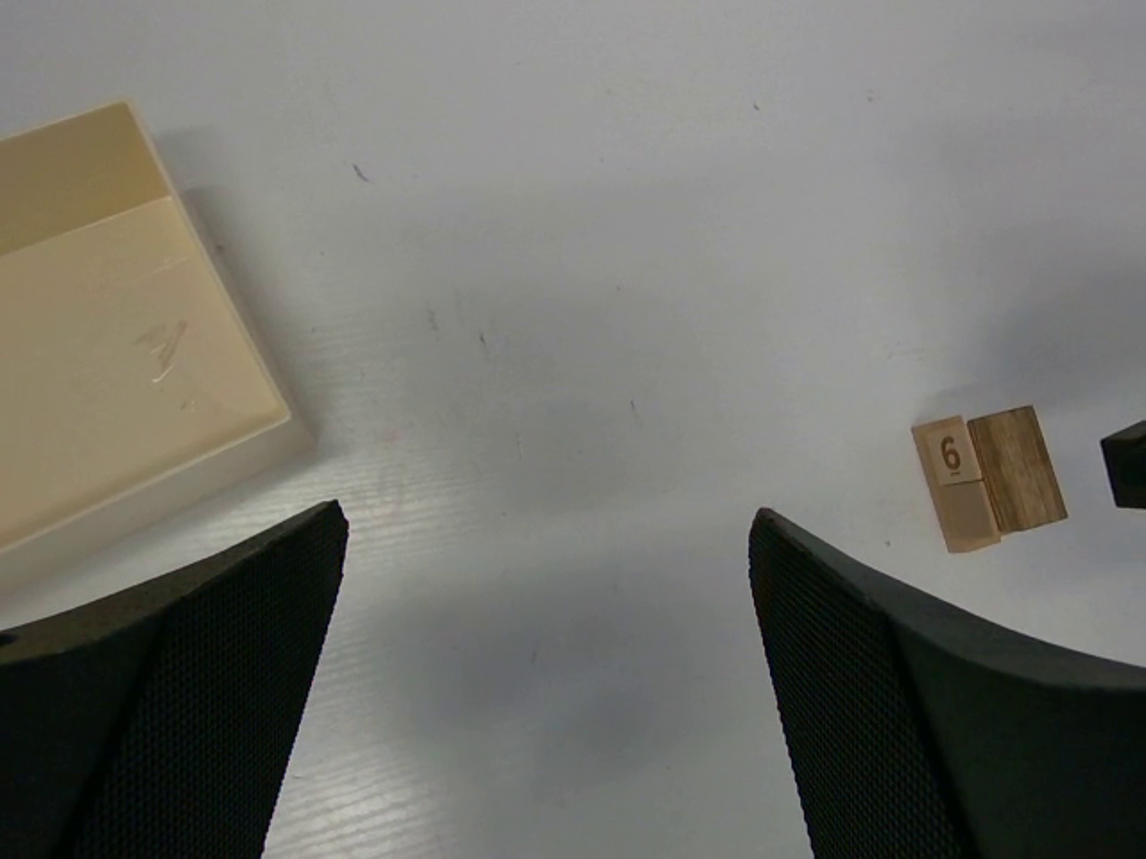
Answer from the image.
the block near [1012, 455] maximum length: 5.7 centimeters
width of the block near [1012, 455] in scene: 3.4 centimeters
estimated depth of the block near [1012, 455]: 34.6 centimeters
